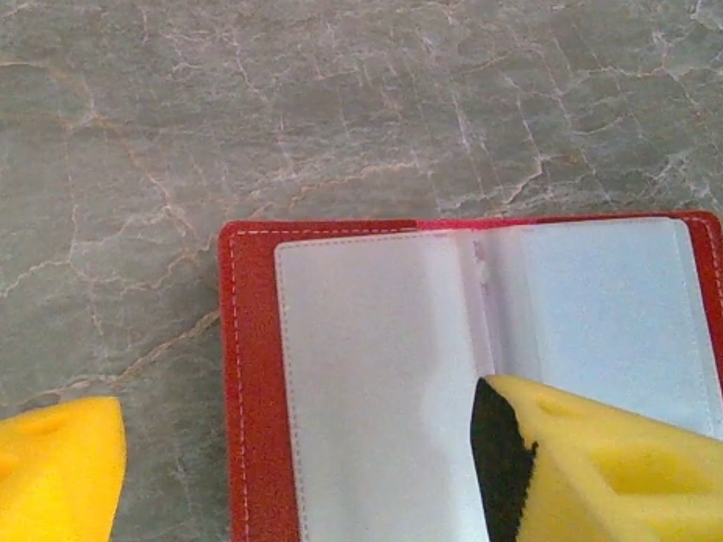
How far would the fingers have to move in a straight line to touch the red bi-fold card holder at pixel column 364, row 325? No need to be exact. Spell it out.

three inches

